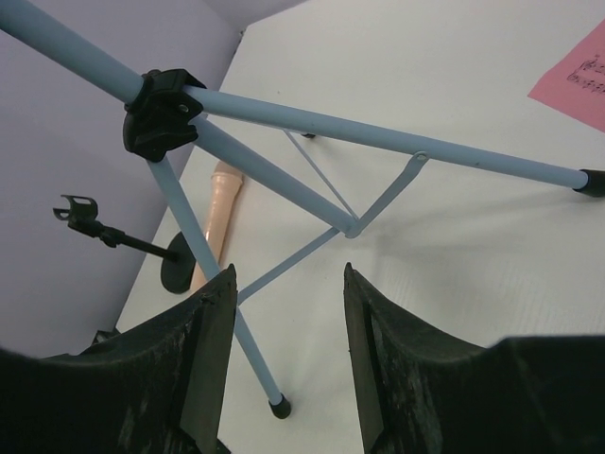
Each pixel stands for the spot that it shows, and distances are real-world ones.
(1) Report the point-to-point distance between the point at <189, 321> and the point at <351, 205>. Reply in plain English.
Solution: 367 mm
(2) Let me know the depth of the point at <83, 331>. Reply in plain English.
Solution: It's 748 mm away.
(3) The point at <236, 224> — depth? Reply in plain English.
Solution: That's 582 mm.
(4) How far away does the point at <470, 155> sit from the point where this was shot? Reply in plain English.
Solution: I'd estimate 255 mm.
